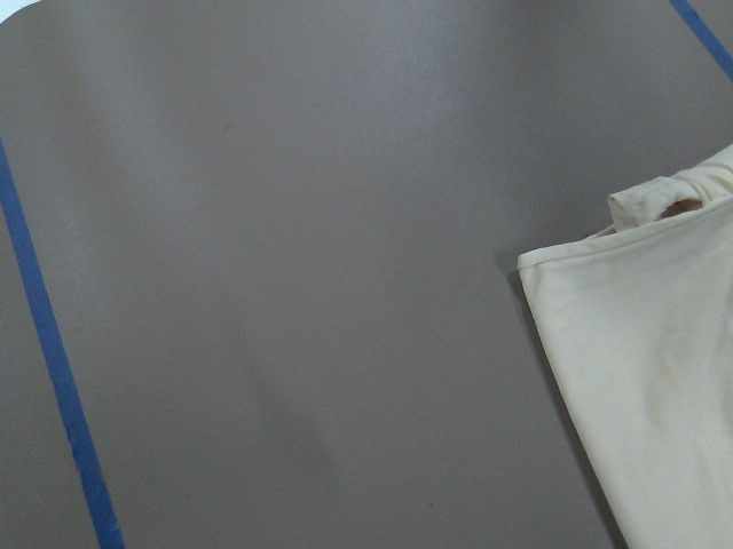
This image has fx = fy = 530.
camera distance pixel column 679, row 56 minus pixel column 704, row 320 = 4.6 cm
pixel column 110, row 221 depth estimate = 28.1 cm
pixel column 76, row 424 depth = 25.1 cm
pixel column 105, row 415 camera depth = 25.3 cm
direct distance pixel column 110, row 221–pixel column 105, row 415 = 10.0 cm
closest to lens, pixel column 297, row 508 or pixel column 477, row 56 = pixel column 297, row 508
